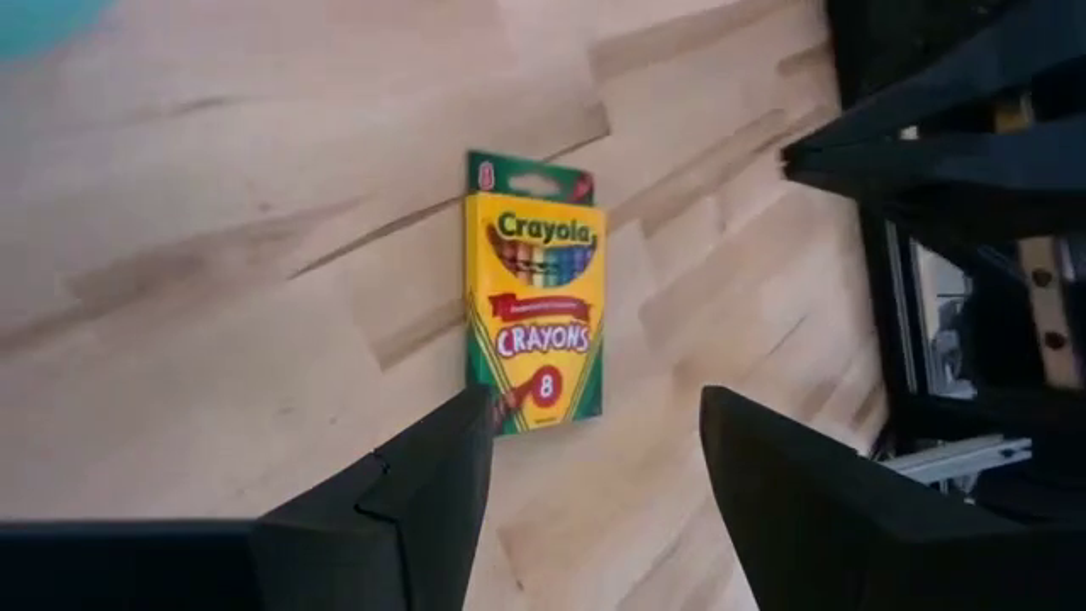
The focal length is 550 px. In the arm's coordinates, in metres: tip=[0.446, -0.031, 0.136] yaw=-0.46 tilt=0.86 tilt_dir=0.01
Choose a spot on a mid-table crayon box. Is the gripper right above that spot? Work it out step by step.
Mid-table crayon box: pixel (537, 228)
Going straight down, the gripper lands at: (343, 367)
Gap right in the image ~ 0.074 m
Gap up in the image ~ 0.053 m
Image right, in the arm's axes = (cos(yaw), sin(yaw)) = (cos(-0.46), sin(-0.46)) = (0.896, -0.444)
Image up, in the arm's axes = (-sin(yaw), cos(yaw)) = (0.444, 0.896)
Move = gap right * image right + gap up * image up = 0.074 * (0.896, -0.444) + 0.053 * (0.444, 0.896) = (0.090, 0.015) m
Target = tip + move = (0.446, -0.031) + (0.090, 0.015) = (0.536, -0.016) m
Length of the move = sqrt(0.090**2 + 0.015**2) = 0.091 m
Lined up (within 0.02 m)? 0.091 >= 0.02, so no
